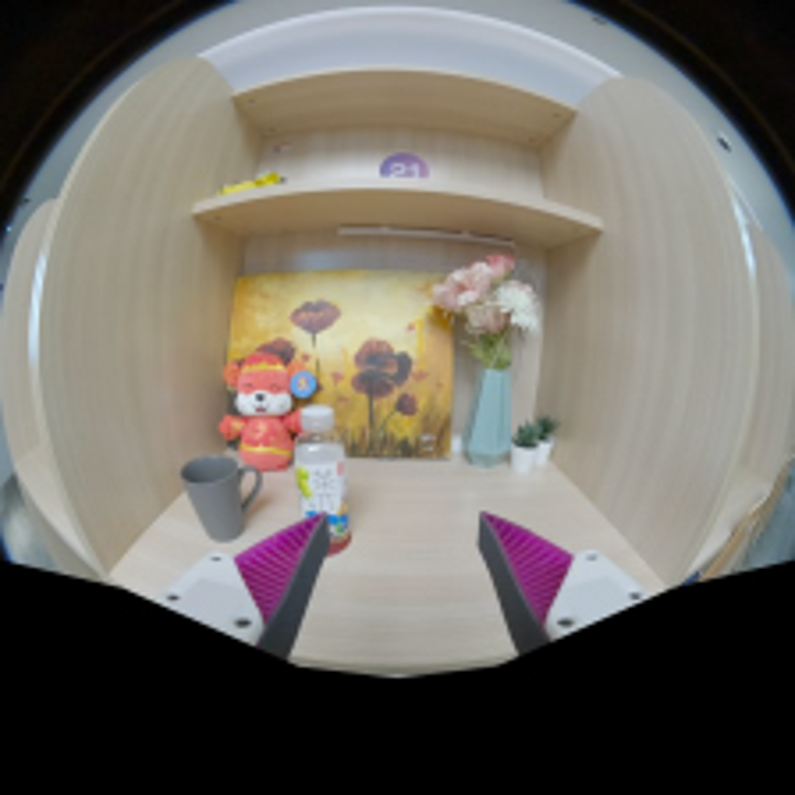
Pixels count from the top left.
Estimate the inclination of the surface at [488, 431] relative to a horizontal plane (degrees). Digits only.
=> 85
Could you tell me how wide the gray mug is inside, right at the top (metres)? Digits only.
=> 0.087
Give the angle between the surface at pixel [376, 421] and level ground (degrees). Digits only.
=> 78
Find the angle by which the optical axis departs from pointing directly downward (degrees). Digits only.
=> 76
